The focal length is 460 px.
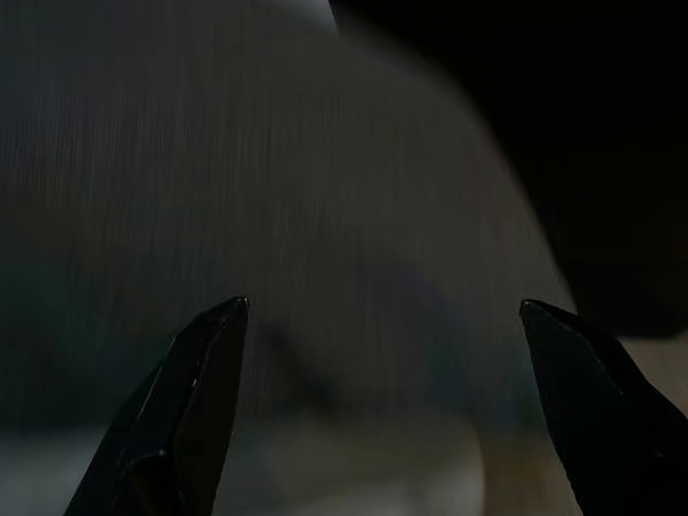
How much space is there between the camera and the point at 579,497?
0.082 metres

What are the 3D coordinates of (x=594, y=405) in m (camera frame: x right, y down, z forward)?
(0.045, 0.026, 0.082)

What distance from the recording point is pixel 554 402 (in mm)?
94

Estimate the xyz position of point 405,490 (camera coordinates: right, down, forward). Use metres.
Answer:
(0.043, 0.165, 0.326)

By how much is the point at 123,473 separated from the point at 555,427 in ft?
0.258

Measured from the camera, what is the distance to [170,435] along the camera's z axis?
0.070 meters

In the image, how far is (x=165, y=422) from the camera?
7.1cm

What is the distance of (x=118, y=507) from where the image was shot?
6.2 cm

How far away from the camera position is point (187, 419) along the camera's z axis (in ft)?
0.241

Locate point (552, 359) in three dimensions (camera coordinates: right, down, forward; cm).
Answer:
(4.5, 2.2, 9.8)

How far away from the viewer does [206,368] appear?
0.266 ft

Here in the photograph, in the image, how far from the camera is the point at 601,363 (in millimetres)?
82

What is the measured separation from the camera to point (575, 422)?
0.086m

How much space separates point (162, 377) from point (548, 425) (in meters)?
0.077

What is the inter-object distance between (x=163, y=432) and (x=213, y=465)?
1.8 centimetres

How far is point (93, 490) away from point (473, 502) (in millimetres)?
334

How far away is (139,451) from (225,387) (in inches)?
0.96
